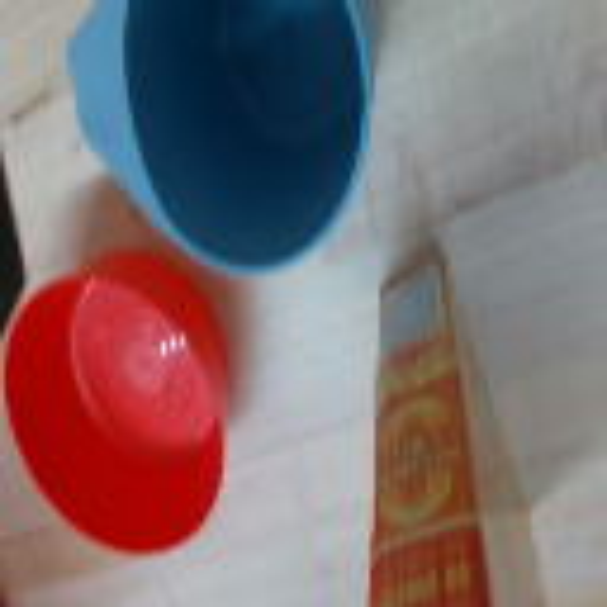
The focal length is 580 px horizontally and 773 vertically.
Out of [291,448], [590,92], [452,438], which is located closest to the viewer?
[452,438]

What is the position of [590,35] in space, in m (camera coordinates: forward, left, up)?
(0.248, -0.120, 0.084)

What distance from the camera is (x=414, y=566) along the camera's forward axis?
16.3 centimetres

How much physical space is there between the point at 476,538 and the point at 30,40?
0.262 m

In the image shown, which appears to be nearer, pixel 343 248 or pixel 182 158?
pixel 182 158

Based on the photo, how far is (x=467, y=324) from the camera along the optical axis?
292 millimetres

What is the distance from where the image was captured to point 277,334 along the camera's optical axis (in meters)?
0.318

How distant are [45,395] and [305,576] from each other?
176 mm

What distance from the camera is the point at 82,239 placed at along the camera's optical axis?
1.044 ft

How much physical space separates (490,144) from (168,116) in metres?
0.144

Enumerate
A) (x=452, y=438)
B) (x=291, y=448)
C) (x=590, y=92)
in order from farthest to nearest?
1. (x=291, y=448)
2. (x=590, y=92)
3. (x=452, y=438)

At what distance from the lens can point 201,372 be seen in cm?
33.2

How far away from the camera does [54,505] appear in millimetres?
319

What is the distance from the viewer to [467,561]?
0.156m

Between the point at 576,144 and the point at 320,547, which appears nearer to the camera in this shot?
the point at 576,144

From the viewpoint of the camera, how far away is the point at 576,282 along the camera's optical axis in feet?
0.930

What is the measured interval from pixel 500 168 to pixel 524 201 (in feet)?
0.055

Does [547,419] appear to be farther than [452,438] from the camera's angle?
Yes

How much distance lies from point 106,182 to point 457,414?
202mm

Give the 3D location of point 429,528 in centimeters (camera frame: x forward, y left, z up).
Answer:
(17.0, -3.6, -4.9)

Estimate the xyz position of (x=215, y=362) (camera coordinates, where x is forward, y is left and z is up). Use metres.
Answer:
(0.299, 0.045, -0.023)

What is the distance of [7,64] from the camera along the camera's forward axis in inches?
11.51

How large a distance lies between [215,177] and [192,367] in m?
0.125
